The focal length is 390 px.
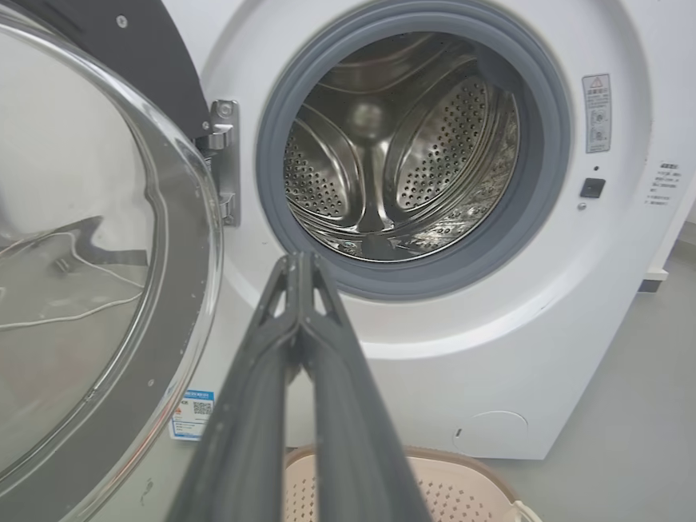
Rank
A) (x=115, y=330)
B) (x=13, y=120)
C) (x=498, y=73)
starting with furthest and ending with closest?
1. (x=498, y=73)
2. (x=115, y=330)
3. (x=13, y=120)

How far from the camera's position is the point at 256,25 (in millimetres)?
363

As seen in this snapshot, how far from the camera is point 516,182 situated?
1.600 feet

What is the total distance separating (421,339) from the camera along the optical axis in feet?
1.819

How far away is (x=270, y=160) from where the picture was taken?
425 millimetres

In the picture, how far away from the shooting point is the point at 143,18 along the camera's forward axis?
252mm

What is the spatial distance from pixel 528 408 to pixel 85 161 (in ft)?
2.116

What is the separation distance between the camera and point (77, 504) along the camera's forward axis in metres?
0.256

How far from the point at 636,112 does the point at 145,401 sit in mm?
545

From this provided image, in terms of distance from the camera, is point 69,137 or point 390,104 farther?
point 390,104

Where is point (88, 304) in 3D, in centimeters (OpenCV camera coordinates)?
(-19.4, 3.3, 27.5)

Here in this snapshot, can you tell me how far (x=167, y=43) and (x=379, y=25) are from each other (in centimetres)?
20.2

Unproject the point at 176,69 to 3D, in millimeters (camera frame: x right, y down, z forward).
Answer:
(-136, -152, 293)

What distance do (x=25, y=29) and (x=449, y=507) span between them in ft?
2.149

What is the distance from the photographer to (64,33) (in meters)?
0.208

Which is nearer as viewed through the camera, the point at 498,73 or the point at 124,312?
the point at 124,312

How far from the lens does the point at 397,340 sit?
1.816 feet

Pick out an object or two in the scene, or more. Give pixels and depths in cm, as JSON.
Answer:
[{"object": "drum", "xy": [391, 148], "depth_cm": 81.8}]
